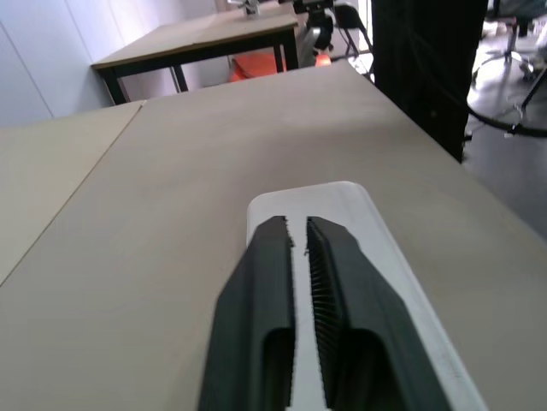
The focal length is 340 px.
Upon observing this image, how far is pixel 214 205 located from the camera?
12.20 inches

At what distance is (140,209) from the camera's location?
1.051ft

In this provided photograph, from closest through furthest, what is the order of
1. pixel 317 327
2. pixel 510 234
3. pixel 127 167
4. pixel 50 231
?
pixel 317 327 < pixel 510 234 < pixel 50 231 < pixel 127 167

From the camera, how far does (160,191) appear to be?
345 mm

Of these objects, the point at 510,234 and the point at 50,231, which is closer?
the point at 510,234

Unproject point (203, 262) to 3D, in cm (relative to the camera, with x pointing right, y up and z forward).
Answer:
(-5.1, -4.1, 24.8)

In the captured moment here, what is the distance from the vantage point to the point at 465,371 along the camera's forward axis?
151mm

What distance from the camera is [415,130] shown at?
0.374 m

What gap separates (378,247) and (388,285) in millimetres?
161

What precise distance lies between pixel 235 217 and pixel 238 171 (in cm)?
8.1

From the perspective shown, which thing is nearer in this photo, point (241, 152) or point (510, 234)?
point (510, 234)

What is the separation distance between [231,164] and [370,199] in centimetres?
16.7

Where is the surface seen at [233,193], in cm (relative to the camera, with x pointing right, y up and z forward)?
(-3.7, 1.3, 32.1)

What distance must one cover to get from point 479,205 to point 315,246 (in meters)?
0.221

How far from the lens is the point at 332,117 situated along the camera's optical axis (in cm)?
44.7

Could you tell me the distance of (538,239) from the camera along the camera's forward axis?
0.217 meters

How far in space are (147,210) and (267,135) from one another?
0.180 m

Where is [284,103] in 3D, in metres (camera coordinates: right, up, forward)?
(0.017, 0.162, 0.524)

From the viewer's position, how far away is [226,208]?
0.303 m

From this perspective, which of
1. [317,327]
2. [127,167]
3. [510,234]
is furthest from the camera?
[127,167]

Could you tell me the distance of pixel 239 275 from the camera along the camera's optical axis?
0.234 ft

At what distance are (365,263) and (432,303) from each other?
0.137 m

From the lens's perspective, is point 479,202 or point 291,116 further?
point 291,116
